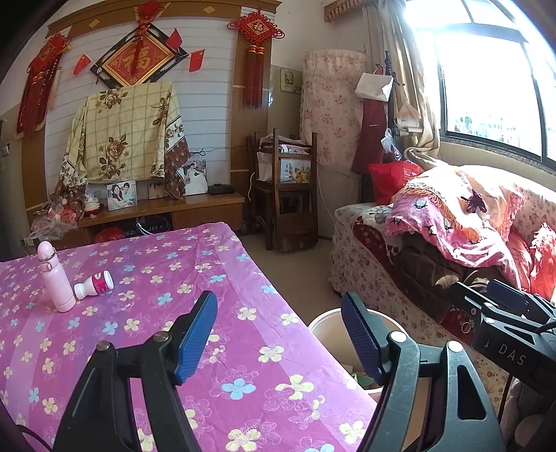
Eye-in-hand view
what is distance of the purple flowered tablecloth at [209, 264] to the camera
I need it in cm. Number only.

55.9

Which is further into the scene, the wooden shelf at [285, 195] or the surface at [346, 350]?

wooden shelf at [285, 195]

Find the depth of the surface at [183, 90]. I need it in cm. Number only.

130.8

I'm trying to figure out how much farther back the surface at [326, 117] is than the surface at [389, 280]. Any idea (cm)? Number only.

79.5

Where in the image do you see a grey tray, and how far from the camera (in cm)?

not visible

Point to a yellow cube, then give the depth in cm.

not visible

